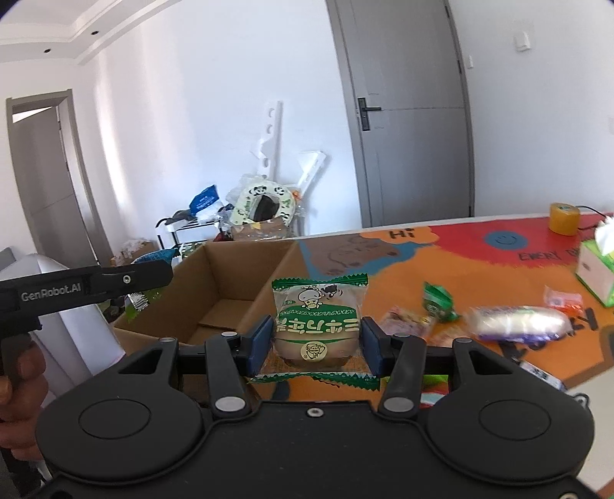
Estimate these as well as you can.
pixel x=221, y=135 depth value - 6 feet.
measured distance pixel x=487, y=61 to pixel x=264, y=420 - 6 feet.
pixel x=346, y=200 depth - 7 feet.
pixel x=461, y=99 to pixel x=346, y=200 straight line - 4 feet.
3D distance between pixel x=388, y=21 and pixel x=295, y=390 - 7 feet.
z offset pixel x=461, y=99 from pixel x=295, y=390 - 4 feet.
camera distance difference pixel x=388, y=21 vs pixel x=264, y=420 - 5 feet.
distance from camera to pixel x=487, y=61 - 4 feet.
